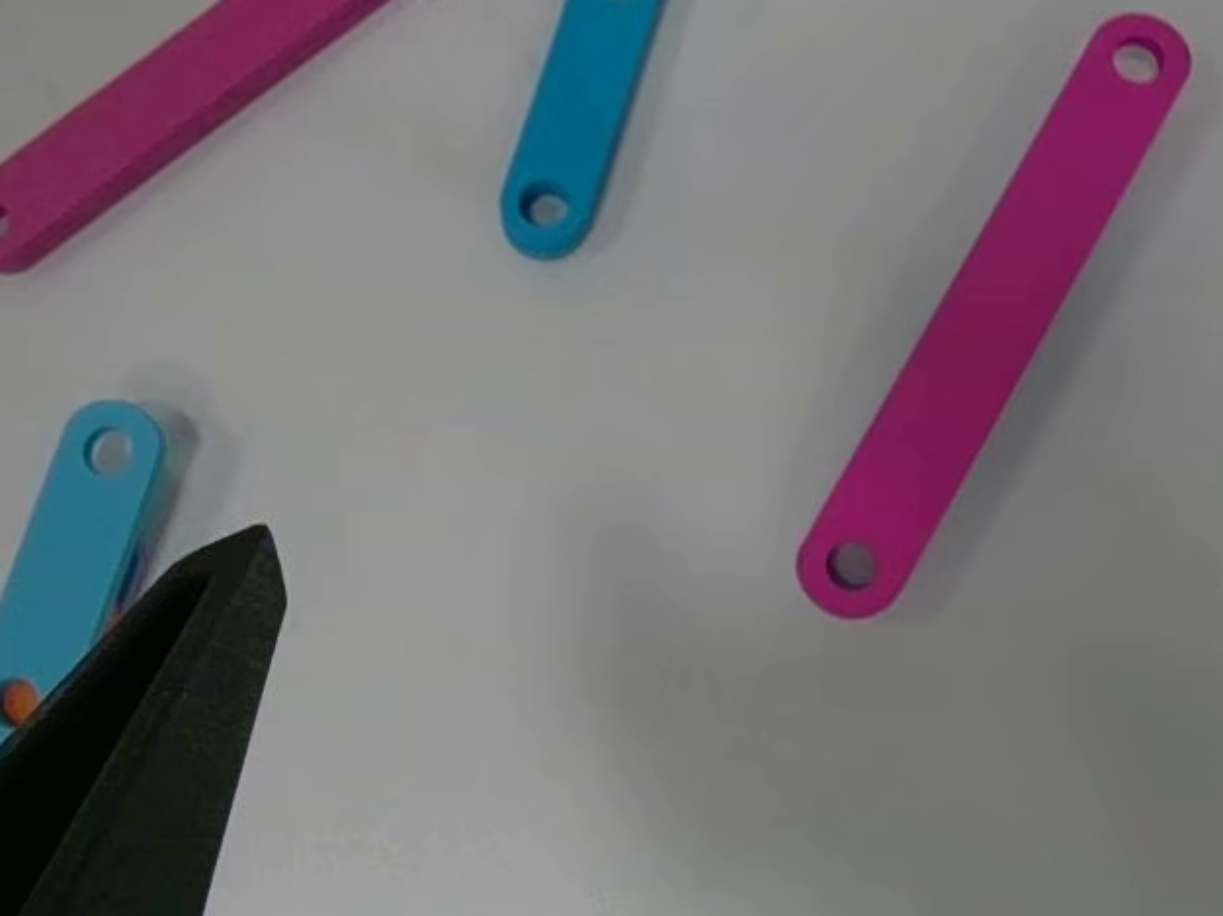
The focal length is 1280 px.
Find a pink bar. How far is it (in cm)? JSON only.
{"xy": [153, 94], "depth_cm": 25.4}
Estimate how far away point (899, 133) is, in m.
0.253
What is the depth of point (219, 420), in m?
0.252
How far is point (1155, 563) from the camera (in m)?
0.237
